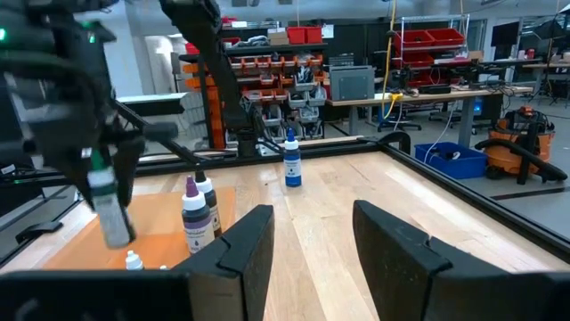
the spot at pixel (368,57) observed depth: 3.7m
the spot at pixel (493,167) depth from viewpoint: 2.4m
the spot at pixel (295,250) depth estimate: 0.4m
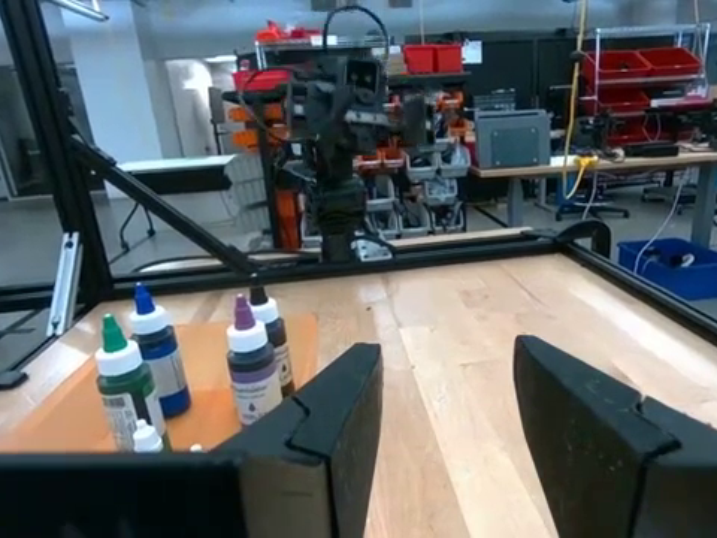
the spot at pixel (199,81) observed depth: 4.5m
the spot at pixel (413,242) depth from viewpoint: 0.8m
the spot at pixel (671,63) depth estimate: 3.4m
